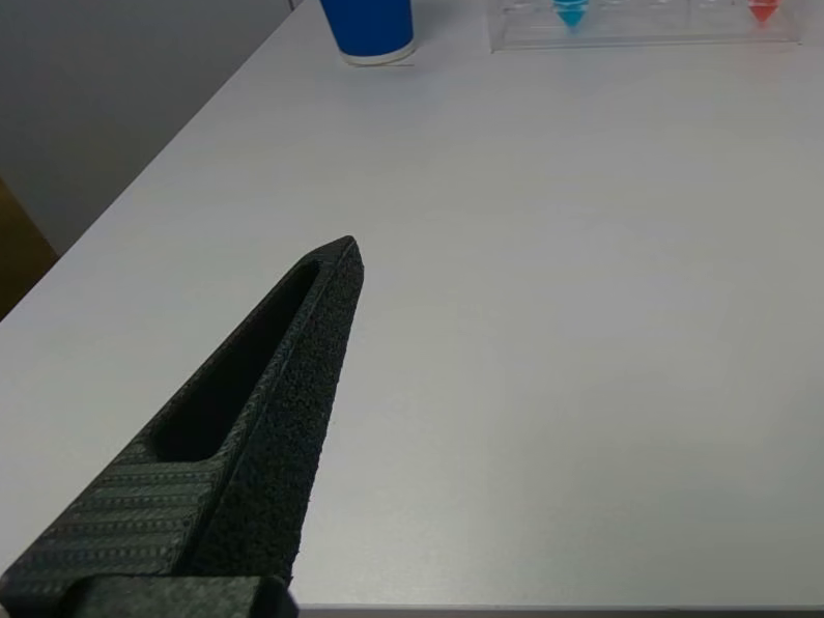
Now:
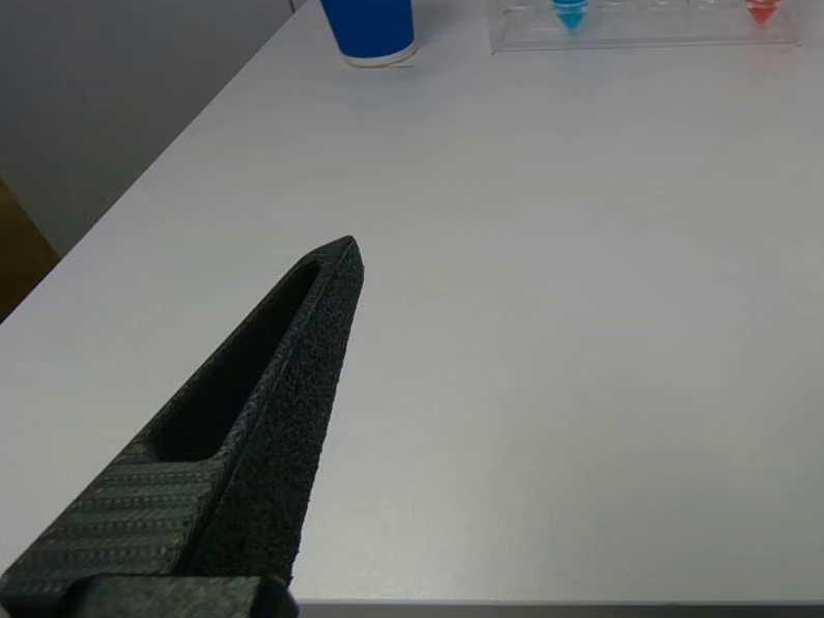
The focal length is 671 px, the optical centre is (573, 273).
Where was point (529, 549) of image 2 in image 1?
[529, 552]
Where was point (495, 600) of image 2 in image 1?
[496, 605]
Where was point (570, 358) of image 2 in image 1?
[571, 359]
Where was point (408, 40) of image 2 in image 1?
[407, 39]
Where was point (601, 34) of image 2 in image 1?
[601, 32]
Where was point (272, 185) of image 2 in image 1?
[270, 184]
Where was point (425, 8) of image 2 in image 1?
[424, 6]
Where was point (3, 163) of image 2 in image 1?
[1, 161]
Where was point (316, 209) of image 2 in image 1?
[315, 209]
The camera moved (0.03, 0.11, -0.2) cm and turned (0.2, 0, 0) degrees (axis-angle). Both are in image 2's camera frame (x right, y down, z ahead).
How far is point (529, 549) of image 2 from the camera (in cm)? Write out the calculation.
Match in image 1: (529, 552)
Lens distortion: small
Without the rotation = (529, 552) rotated by (-0.2, 0, 0) degrees = (529, 555)
Parallax in y = 555 - 549 = 6 px, too small to triangulate
Estimated depth ≈ 21.8 cm
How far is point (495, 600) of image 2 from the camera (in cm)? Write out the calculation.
Match in image 1: (496, 605)
Lens distortion: small
Without the rotation = (496, 605) rotated by (-0.2, 0, 0) degrees = (496, 608)
Parallax in y = 608 - 600 = 8 px, too small to triangulate
Estimated depth ≈ 20.5 cm
